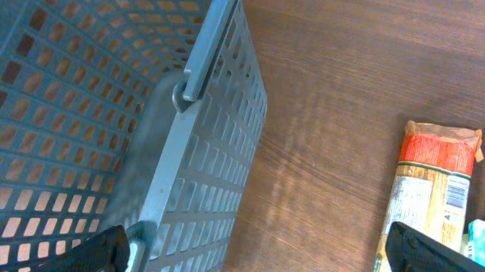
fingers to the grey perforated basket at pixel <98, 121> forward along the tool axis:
0.297 m.
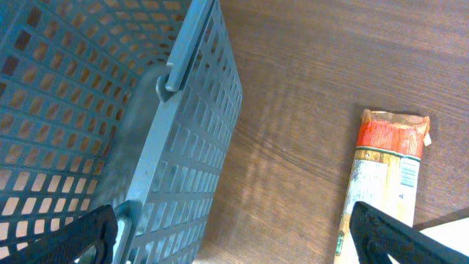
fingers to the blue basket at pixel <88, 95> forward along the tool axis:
0.305 m.
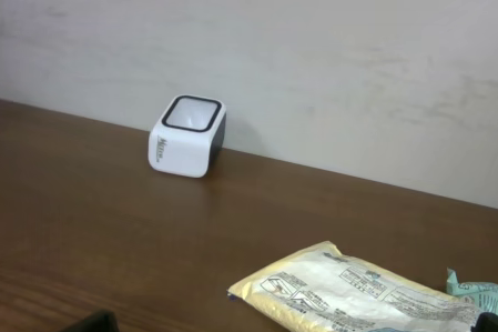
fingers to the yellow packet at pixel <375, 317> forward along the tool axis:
0.153 m.
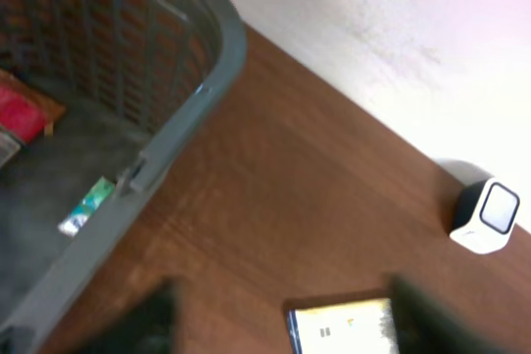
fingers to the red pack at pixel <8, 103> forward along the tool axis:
0.279 m.
